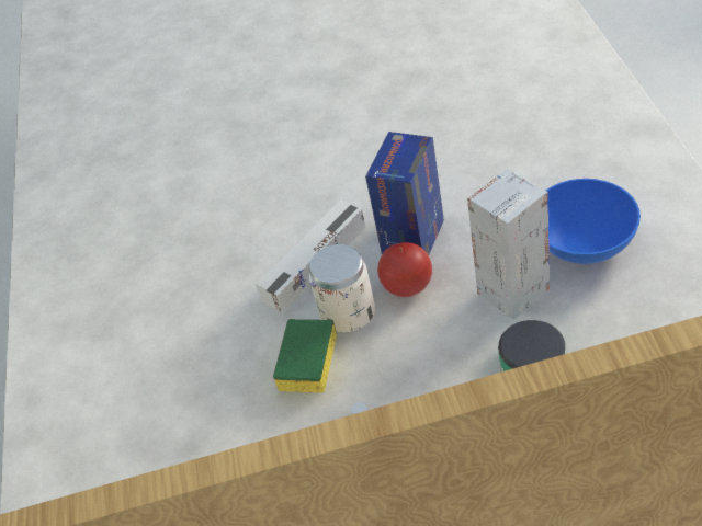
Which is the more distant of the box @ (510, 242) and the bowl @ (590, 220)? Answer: the bowl
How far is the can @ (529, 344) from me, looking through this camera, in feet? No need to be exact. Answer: approx. 4 ft
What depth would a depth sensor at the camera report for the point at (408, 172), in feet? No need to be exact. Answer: approx. 4 ft
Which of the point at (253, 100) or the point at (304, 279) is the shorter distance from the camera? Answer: the point at (304, 279)
